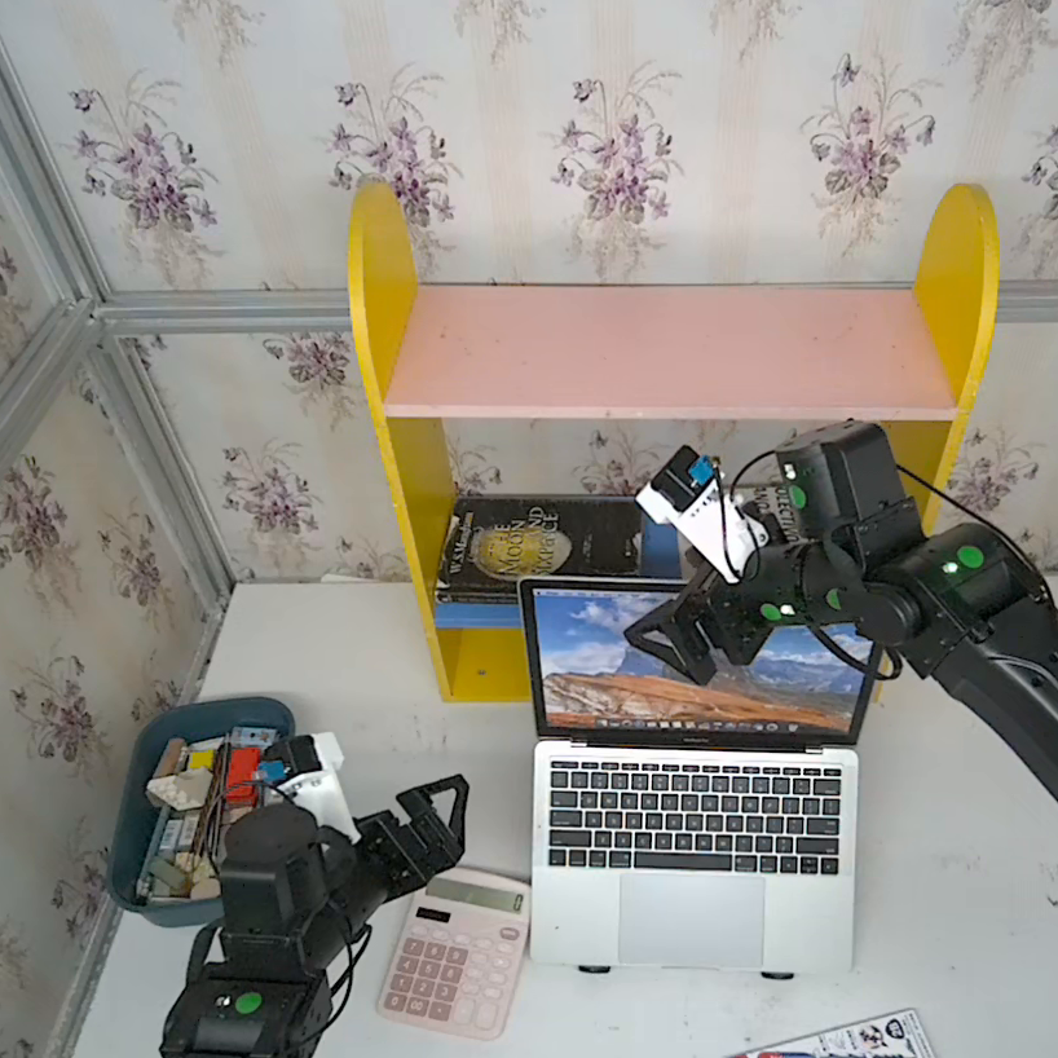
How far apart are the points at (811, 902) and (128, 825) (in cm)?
66.9
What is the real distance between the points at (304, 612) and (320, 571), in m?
0.059
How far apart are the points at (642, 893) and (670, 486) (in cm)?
42.4
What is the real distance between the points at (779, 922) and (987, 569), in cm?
46.6
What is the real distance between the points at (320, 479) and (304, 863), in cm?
67.2
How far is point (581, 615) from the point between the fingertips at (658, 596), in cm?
6.8
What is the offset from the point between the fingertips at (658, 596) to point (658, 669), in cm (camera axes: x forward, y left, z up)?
7.0, -0.1, -5.7
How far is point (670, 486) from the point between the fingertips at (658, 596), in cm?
13.8
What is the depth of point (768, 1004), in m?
0.879
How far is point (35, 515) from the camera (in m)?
0.907
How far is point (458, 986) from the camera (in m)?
0.872
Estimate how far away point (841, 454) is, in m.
0.553
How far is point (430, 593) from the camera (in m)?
0.982
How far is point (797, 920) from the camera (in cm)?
88.9
